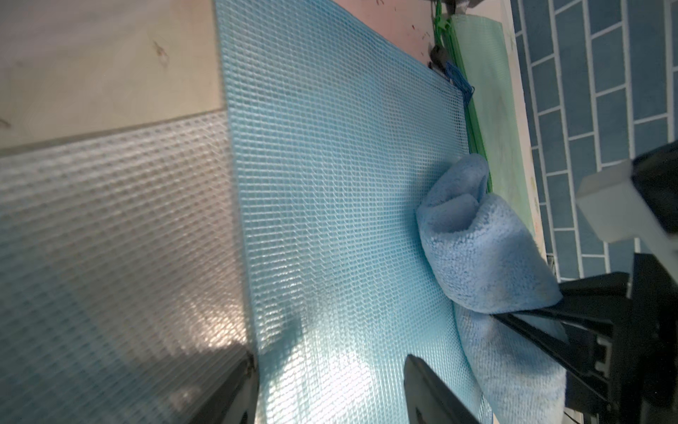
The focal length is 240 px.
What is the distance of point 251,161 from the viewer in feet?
0.321

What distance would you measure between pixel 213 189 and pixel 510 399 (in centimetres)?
24.2

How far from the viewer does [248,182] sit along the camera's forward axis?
96 mm

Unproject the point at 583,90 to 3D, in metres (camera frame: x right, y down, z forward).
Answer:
(0.478, -0.241, 0.452)

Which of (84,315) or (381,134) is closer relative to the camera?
(84,315)

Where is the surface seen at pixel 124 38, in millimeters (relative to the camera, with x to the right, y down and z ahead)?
(-66, -55, 75)

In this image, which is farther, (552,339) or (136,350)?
(552,339)

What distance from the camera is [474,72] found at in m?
0.265

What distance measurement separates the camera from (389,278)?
5.92 inches

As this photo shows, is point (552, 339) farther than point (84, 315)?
Yes

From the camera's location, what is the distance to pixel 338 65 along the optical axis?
0.132 meters

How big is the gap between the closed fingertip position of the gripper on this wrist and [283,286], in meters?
0.034

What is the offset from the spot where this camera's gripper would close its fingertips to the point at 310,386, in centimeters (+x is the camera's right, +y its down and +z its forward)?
(-1.1, 2.1, 1.7)

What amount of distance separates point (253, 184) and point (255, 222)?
1.4cm

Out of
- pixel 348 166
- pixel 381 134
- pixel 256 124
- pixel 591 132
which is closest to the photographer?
pixel 256 124

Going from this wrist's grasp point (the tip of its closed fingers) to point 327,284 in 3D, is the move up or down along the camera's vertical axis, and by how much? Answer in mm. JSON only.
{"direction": "up", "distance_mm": 22}

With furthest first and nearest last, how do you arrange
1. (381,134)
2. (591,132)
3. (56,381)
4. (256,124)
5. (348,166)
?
(591,132)
(381,134)
(348,166)
(256,124)
(56,381)

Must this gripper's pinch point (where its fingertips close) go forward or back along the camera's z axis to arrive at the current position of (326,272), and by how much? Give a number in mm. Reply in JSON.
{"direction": "forward", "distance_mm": 24}

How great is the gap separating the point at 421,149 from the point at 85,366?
205 mm

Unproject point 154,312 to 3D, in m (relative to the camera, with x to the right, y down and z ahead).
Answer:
(-0.057, 0.026, 0.076)

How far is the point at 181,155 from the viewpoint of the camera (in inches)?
3.26

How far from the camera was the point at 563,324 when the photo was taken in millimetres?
165

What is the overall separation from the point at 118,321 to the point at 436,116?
0.236 m

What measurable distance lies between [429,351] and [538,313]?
0.255ft

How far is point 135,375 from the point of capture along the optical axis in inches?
2.85

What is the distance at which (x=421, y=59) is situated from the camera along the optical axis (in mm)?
196

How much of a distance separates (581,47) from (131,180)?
2.279 feet
